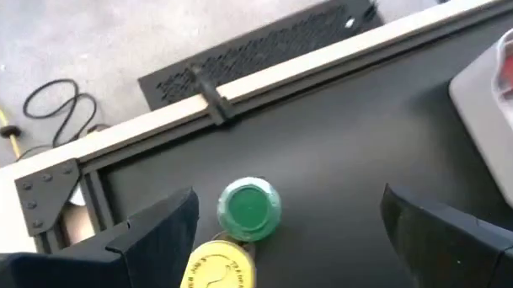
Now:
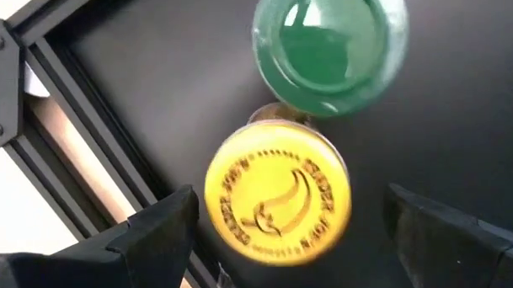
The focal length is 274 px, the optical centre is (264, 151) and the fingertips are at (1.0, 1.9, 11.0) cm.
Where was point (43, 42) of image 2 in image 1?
[95, 173]
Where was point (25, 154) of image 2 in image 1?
[47, 243]
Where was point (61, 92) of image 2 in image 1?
[93, 204]
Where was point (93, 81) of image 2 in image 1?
[114, 199]
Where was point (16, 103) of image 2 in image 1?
[60, 207]
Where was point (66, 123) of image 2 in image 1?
[85, 224]
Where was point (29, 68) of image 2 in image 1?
[79, 187]
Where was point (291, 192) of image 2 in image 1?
[223, 277]
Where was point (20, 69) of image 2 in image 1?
[73, 187]
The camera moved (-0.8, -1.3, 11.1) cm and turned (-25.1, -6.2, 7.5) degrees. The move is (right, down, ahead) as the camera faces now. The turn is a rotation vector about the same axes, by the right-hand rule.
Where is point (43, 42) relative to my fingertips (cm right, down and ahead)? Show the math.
In image 1: (95, 173)
Lens distortion: small
With the camera's turn undone = (95, 173) rotated by (25.1, 6.2, -7.5) degrees = (124, 72)
Shift in x = 124 - 43 = 81 px
Pixels from centre = 124 - 264 = -140 px
Depth = (focal length * move right - pixels from centre * move ahead) / shift = (274 * (-0.8) - (-140) * 11.1) / 81 = (-219.2 - (-1554)) / 81 = 1334.8 / 81 = 16.5 cm
Right of the camera ~ -13.6 cm
Down from the camera ~ -6.6 cm
Offset = (right, down, depth) - fingertips = (-13.6, -6.6, 16.5) - (1.0, 1.9, 11.0) = (-14.6, -8.5, 5.5) cm
Would the fingertips close on that exact spot? no
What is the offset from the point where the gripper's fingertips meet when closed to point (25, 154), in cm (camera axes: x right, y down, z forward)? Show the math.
In image 1: (47, 243)
Lens distortion: small
With the camera's turn undone = (47, 243) rotated by (25.1, 6.2, -7.5) degrees = (107, 140)
Shift in x = 107 - 25 = 82 px
Pixels from centre = 107 - 264 = -157 px
Depth = (focal length * move right - pixels from centre * move ahead) / shift = (274 * (-0.8) - (-157) * 11.1) / 82 = (-219.2 - (-1742.7)) / 82 = 1523.5 / 82 = 18.6 cm
Right of the camera ~ -16.5 cm
Down from the camera ~ 0.2 cm
Offset = (right, down, depth) - fingertips = (-16.5, 0.2, 18.6) - (1.0, 1.9, 11.0) = (-17.5, -1.7, 7.6) cm
Would the fingertips close on that exact spot? no
